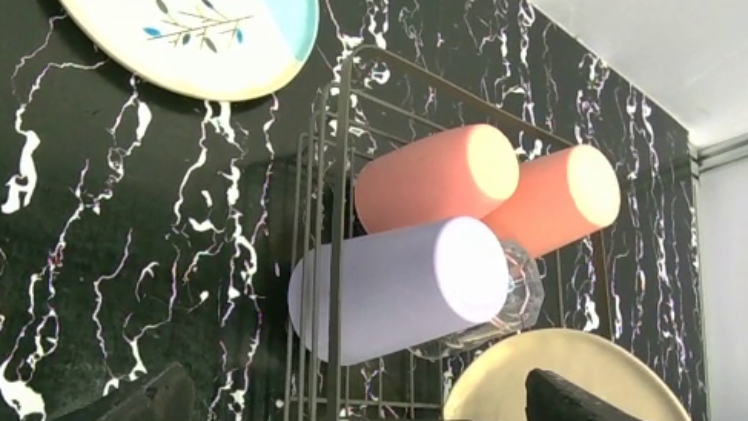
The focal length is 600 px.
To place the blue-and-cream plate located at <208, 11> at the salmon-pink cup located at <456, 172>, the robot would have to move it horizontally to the right in the image.
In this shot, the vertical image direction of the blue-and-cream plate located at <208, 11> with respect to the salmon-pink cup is up.
